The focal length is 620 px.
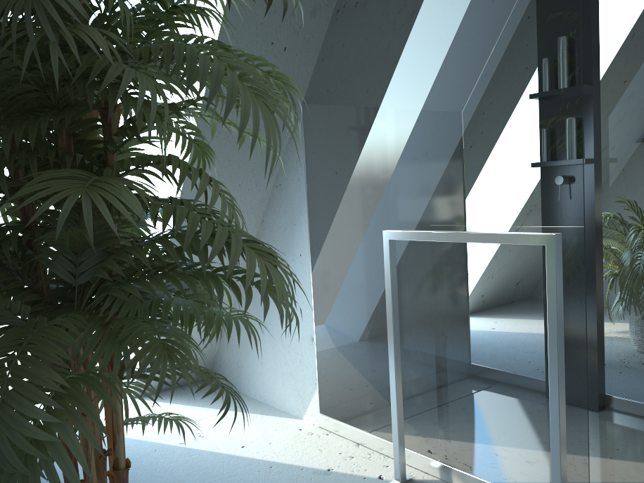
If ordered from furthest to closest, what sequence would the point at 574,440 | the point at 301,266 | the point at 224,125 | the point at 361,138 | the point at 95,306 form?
the point at 301,266 > the point at 361,138 > the point at 574,440 > the point at 224,125 > the point at 95,306

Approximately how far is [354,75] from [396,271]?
75cm

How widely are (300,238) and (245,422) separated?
861 mm

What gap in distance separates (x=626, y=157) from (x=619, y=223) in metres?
0.27

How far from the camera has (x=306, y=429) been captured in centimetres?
264

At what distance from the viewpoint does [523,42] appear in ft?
5.64

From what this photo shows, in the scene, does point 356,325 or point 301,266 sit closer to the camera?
point 356,325

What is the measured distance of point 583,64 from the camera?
257cm

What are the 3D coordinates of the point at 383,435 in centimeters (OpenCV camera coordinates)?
(23, 73, 234)

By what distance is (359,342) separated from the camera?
2398 millimetres

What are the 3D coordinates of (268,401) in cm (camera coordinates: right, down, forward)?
(-25, 76, 298)

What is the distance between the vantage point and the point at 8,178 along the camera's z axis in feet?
3.58

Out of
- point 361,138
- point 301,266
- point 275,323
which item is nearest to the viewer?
point 361,138

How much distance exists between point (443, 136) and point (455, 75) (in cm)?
19

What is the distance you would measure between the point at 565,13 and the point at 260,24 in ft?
3.48

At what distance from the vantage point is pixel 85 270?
3.61 ft

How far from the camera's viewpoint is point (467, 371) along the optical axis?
78.2 inches

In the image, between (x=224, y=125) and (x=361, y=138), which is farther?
(x=361, y=138)

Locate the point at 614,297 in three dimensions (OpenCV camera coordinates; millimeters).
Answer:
(1232, 237, 2615)

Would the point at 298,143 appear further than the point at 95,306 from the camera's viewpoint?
Yes

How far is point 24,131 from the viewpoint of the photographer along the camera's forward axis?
1.12 metres

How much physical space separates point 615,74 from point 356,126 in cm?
112

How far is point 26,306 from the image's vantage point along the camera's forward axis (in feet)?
3.30
